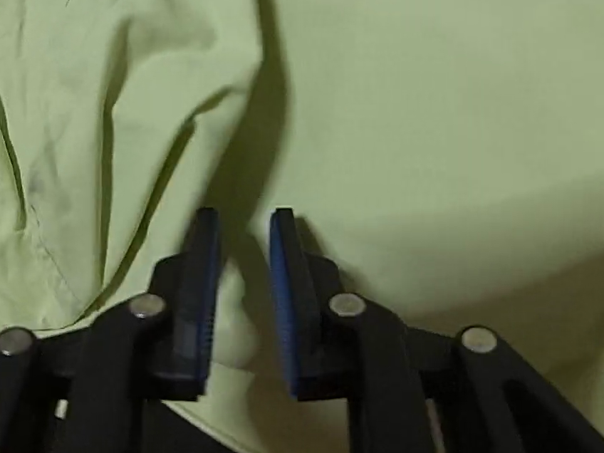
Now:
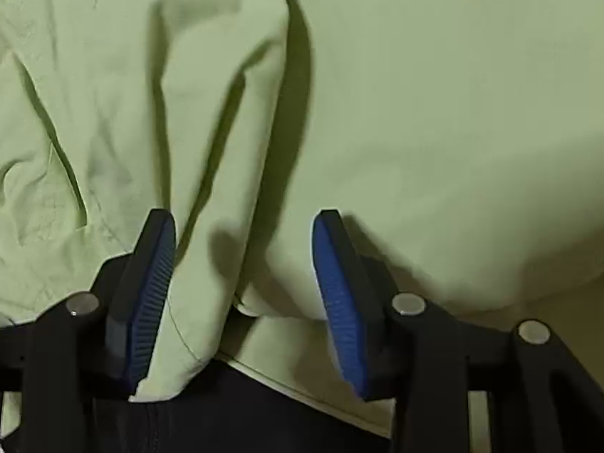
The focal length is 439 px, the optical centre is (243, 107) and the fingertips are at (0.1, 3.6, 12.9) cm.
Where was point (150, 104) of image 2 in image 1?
[101, 128]
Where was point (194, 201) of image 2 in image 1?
[130, 245]
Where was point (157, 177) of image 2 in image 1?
[97, 211]
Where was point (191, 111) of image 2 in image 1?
[139, 147]
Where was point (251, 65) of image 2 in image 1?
[205, 110]
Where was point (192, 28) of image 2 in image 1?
[157, 54]
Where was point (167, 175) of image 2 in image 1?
[106, 213]
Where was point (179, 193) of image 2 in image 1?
[115, 233]
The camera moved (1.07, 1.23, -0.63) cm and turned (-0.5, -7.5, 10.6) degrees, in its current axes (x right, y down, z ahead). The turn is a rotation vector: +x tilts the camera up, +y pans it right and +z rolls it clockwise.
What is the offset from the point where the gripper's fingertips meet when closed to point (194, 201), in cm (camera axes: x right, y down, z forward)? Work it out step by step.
Match in image 1: (130, 245)
Lens distortion: too large to triangulate
Estimated depth ≈ 15.3 cm
Right of the camera = (x - centre x) × depth / focal length = (194 - 243) × 15.3 / 439 = -1.7 cm
Down from the camera = (y - centre y) × depth / focal length = (201 - 107) × 15.3 / 439 = 3.3 cm
From the fingertips = (right, down, depth) - fingertips = (-1.7, 3.3, 15.3) - (0.1, 3.6, 12.9) = (-1.8, -0.3, 2.4) cm
Would the fingertips close on that exact spot? no
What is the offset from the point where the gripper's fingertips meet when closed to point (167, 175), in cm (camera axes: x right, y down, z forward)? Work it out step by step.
Match in image 1: (106, 213)
Lens distortion: too large to triangulate
Estimated depth ≈ 16.1 cm
Right of the camera = (x - centre x) × depth / focal length = (167 - 243) × 16.1 / 439 = -2.8 cm
Down from the camera = (y - centre y) × depth / focal length = (175 - 107) × 16.1 / 439 = 2.5 cm
From the fingertips = (right, down, depth) - fingertips = (-2.8, 2.5, 16.1) - (0.1, 3.6, 12.9) = (-2.9, -1.1, 3.2) cm
Would the fingertips close on that exact spot? no
